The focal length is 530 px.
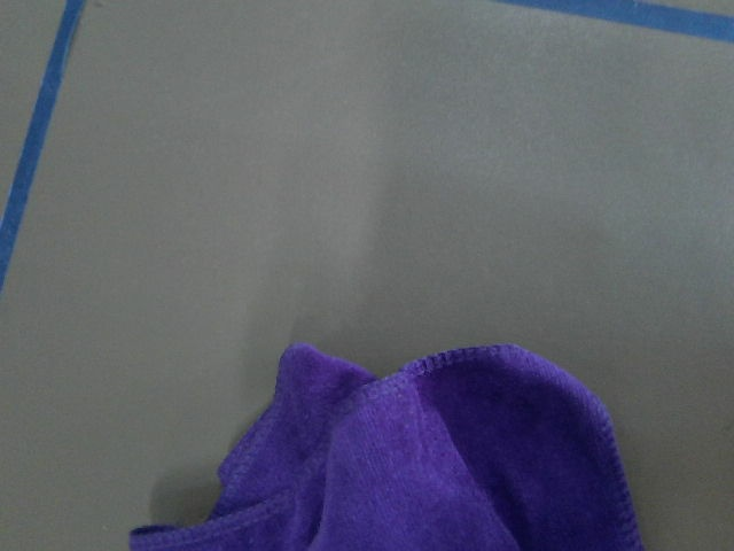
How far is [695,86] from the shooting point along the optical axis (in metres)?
0.208

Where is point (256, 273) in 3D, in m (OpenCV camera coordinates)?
(-0.048, 0.000, 0.225)

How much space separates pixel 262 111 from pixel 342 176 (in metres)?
0.046

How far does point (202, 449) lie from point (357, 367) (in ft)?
0.257

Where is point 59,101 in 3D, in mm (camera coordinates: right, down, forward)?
(-141, -78, 241)

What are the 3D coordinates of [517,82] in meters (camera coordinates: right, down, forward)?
(0.061, -0.078, 0.216)

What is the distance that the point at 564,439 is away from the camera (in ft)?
0.656

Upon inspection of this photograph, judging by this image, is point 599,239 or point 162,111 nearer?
point 599,239

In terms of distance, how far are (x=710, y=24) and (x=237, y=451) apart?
254 mm

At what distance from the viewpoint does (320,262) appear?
0.222 metres

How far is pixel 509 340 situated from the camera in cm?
21.1

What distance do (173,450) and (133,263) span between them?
82mm

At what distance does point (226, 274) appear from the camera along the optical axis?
227 mm

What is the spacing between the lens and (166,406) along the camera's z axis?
0.744 ft

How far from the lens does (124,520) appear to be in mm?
226

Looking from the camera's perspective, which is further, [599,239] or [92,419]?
[92,419]

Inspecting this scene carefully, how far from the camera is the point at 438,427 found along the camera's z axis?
200 mm

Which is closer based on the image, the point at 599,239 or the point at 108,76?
the point at 599,239

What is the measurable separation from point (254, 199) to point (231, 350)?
0.065 metres

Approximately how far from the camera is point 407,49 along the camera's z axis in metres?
0.223

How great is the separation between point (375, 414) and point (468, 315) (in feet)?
0.189
